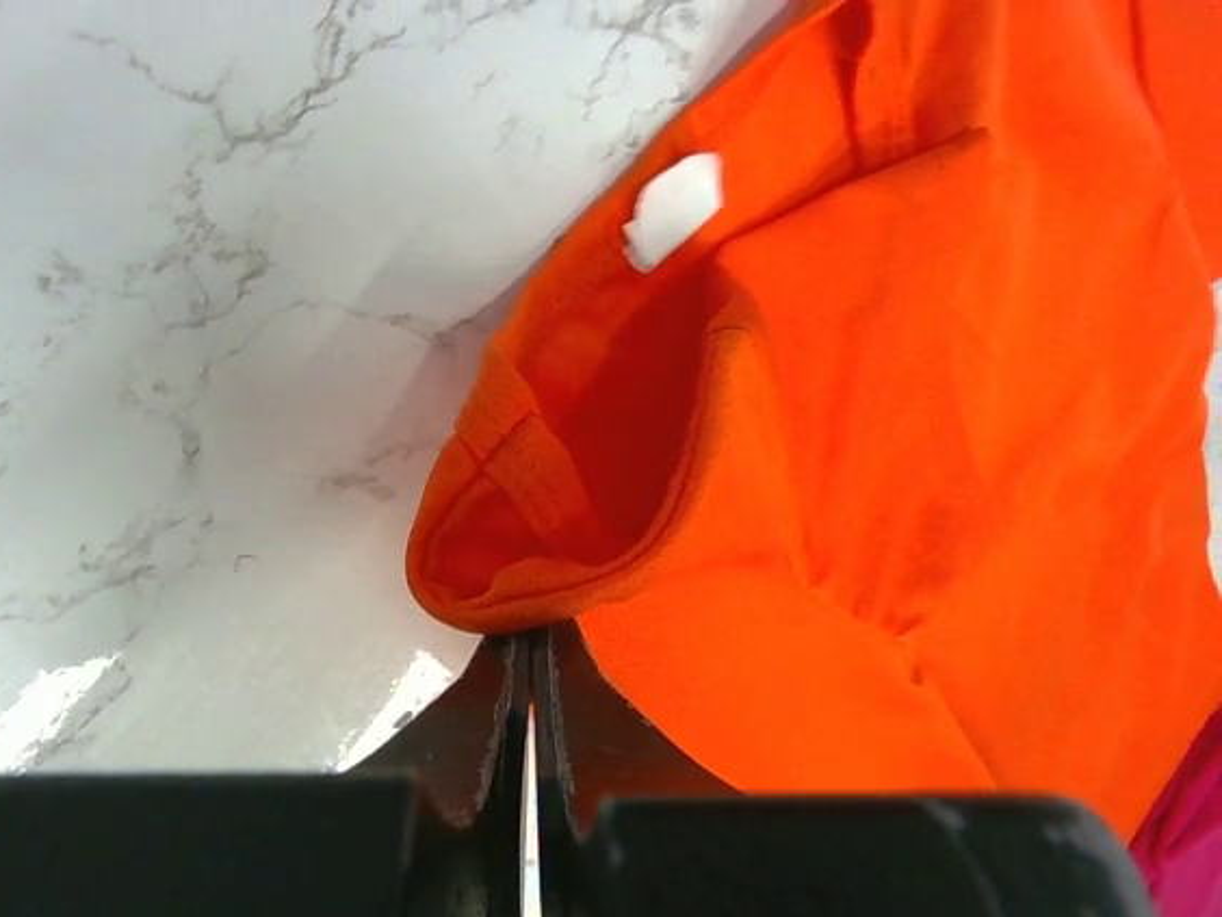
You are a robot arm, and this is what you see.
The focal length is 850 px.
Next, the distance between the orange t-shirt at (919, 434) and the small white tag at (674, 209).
0.105 m

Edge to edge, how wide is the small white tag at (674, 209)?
0.016 m

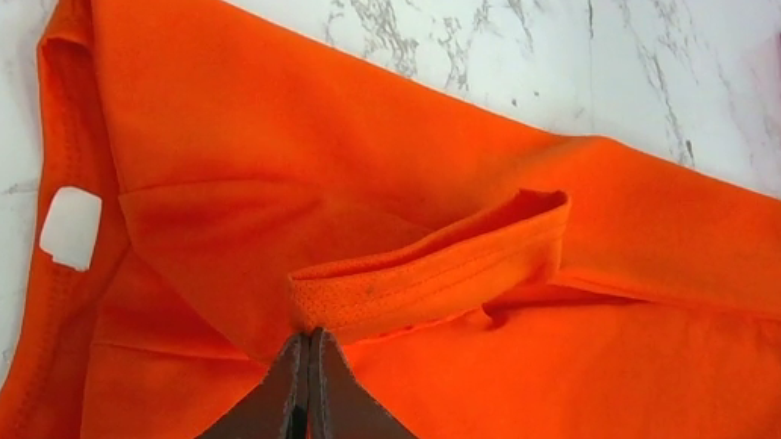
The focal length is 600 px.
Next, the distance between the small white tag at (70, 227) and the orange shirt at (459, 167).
0.182 m

